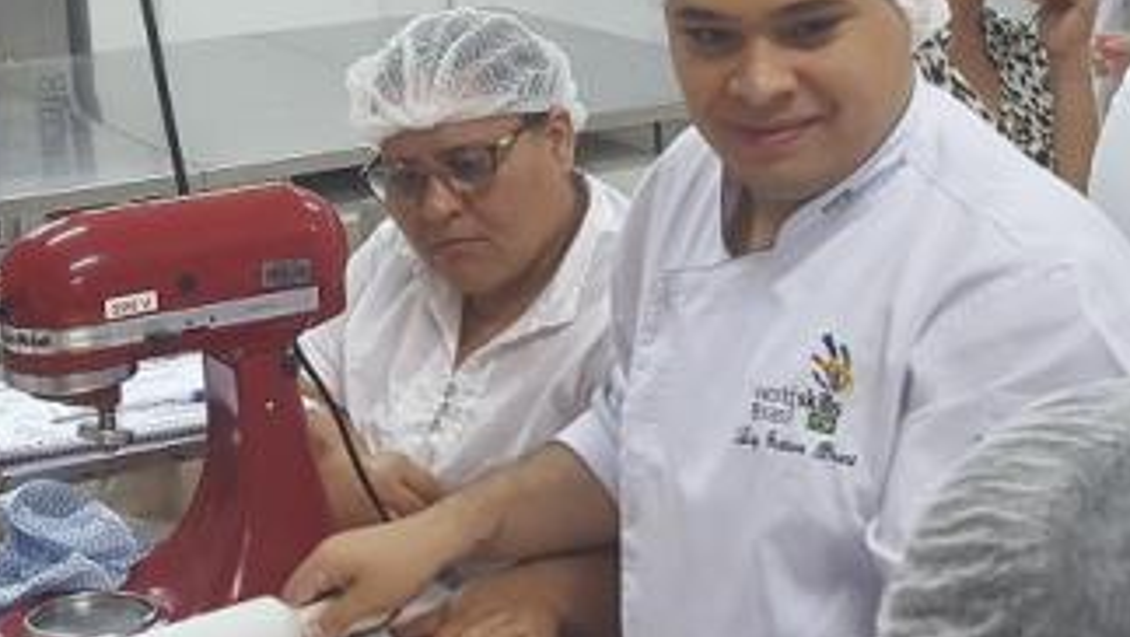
the red stand mixer seen at (246, 386) breadth ... 0.26 m
the red stand mixer seen at (246, 386) maximum length ... 0.37 m
direct distance the blue cloth seen at (47, 551)–the man in white chef coat seen at (771, 369) ... 0.72 m
